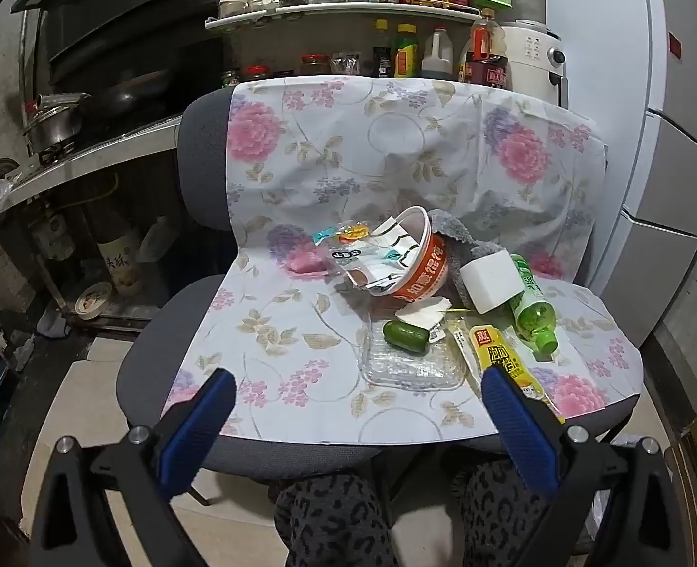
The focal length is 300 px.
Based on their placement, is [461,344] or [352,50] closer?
[461,344]

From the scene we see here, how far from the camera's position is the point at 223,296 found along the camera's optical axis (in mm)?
607

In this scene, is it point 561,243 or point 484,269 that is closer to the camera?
point 484,269

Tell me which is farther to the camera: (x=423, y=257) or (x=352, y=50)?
(x=352, y=50)

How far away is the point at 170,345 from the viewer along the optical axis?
521 millimetres

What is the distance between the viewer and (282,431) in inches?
14.97

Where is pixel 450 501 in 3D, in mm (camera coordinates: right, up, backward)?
(280, -612, -659)

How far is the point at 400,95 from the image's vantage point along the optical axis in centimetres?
49.9

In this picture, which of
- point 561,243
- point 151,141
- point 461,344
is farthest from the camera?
point 151,141

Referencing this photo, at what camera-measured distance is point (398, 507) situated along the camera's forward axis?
665 millimetres

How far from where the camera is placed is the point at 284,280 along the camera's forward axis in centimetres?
63.2

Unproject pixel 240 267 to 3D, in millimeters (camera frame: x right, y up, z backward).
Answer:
(-250, 38, -678)

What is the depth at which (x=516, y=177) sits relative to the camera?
1.758 ft

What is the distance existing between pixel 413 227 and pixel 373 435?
0.357 meters

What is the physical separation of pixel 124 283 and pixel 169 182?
21.86 inches

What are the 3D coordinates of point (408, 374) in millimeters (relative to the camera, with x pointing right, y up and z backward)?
(89, -135, -433)

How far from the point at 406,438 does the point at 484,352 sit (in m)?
0.175

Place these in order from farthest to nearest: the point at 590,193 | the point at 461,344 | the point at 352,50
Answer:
the point at 352,50 → the point at 590,193 → the point at 461,344

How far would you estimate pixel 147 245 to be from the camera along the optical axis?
1096mm

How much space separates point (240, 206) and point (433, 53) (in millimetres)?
718

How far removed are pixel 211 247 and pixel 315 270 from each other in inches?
25.55

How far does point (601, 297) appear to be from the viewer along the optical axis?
0.653m

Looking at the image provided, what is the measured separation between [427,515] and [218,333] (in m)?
0.716
